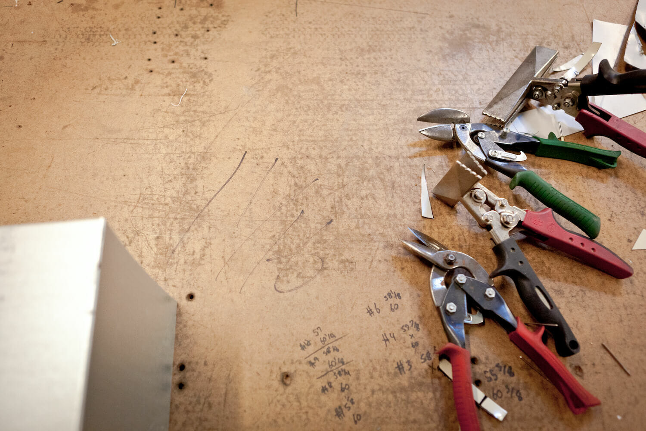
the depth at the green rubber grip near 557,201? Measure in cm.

50.9 centimetres.

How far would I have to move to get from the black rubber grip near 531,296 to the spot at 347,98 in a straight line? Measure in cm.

32.6 centimetres.

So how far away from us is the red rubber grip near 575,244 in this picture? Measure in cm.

49.6 centimetres.

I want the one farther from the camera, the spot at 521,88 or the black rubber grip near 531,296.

The spot at 521,88.

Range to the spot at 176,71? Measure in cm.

63.0 centimetres.

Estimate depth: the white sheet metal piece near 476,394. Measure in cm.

46.0 centimetres.

